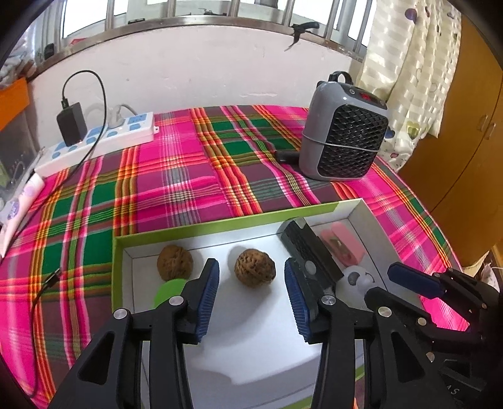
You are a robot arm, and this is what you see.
Prompt: To grasp the walnut at column 254, row 269, what opening width is needed? Use a full sentence.
Response: The true width of the walnut at column 254, row 269 is 3.1 centimeters.

Prompt: For my depth test, please say which of the plaid cloth and the grey heater is the farther object. Use a full sentence.
Response: Depth comparison of the plaid cloth and the grey heater: the farther is the plaid cloth.

Prompt: Estimate the camera's range to the walnut at column 254, row 269. Use a full sentence.
Response: The range from the camera to the walnut at column 254, row 269 is 13.7 centimeters.

